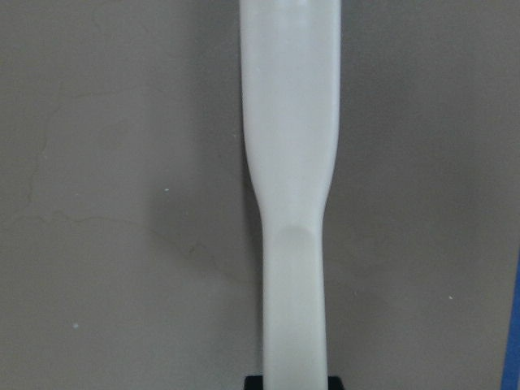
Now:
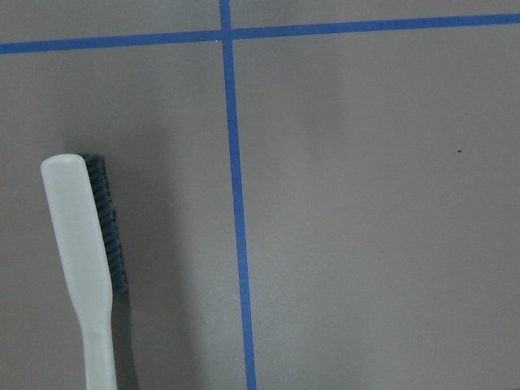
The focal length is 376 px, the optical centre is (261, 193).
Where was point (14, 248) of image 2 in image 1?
[127, 116]
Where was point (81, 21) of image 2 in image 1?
out of view
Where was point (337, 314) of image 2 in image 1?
out of view
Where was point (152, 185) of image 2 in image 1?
[394, 30]
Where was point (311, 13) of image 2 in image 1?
out of view
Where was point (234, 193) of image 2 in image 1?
out of view
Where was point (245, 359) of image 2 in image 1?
[502, 371]
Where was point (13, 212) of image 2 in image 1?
[134, 50]
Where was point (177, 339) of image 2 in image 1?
[389, 318]
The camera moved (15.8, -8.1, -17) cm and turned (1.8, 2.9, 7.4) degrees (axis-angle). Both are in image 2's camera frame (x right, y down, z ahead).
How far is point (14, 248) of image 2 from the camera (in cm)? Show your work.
Same point in image 1: (127, 116)
Lens distortion: small
With the camera's turn undone = (127, 116) rotated by (-1.8, -2.9, -7.4) degrees = (98, 146)
Disparity in y = 146 - 248 = -102 px
Pixels from centre = 146 - 193 = -47 px
Depth = (focal length * move down - pixels from centre * move ahead) / disparity = (376 * (-8.1) - (-47) * (-17)) / (-102) = (-3045.6 - 799) / (-102) = -3844.6 / (-102) = 37.7 cm
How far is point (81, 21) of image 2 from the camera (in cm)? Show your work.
Same point in image 1: out of view, so can't triangulate
Estimated depth: about 36.2 cm
